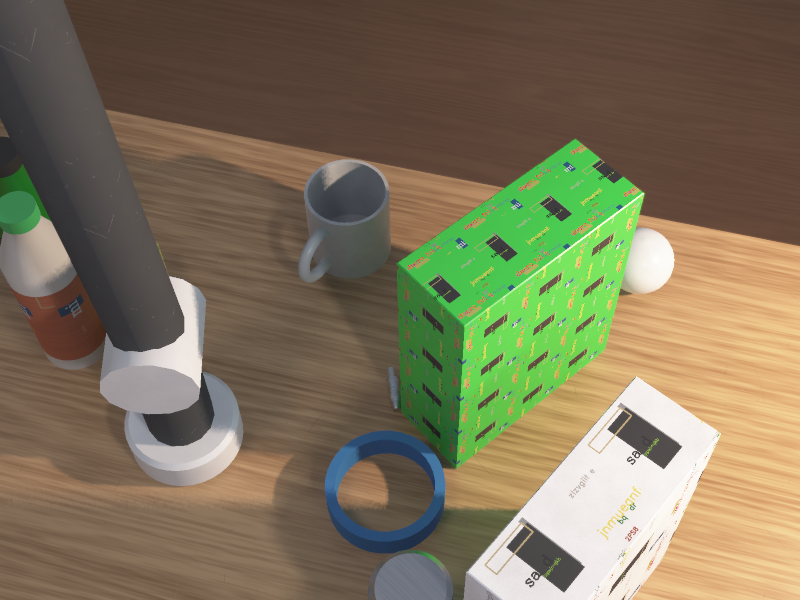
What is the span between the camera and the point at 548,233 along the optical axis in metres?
0.768

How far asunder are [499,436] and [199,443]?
0.237 metres

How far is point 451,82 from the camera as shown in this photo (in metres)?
2.107

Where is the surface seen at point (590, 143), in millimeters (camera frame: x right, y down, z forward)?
(336, -276, 2018)

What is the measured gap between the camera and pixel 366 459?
907 millimetres

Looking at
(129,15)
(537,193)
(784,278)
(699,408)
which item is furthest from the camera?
(129,15)

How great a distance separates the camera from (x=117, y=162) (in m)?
0.635

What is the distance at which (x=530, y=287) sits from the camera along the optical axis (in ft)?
2.490

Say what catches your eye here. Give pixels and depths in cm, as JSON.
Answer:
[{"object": "plug", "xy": [393, 390], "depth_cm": 93.0}, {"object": "mug", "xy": [346, 203], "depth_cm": 102.6}]

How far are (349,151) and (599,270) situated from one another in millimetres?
1237

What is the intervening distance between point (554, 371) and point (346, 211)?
25.5 cm

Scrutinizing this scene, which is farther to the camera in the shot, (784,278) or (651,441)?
(784,278)

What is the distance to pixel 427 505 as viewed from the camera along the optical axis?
884mm

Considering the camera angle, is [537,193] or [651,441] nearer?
[651,441]

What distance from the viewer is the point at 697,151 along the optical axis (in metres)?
2.004

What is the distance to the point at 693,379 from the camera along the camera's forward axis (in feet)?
3.092

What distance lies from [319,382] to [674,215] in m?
1.133

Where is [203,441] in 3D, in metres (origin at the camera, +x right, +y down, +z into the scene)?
(-0.151, 0.109, 0.879)
